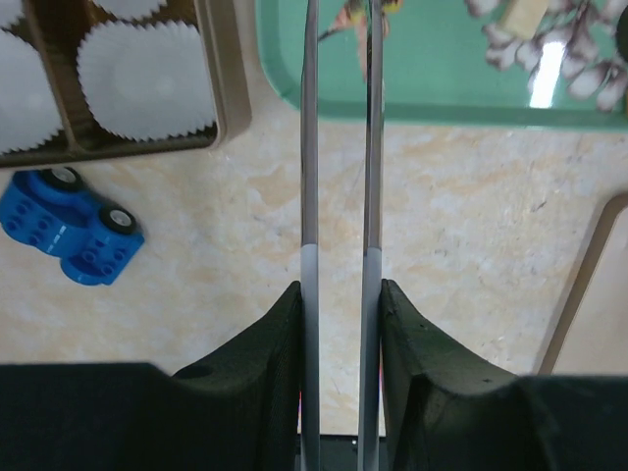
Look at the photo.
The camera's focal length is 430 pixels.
Suppose the picture is shown in a mirror. Does the blue toy car then appear on the left?
no
Which side of centre, left or right, is the only one the blue toy car is present in?
left
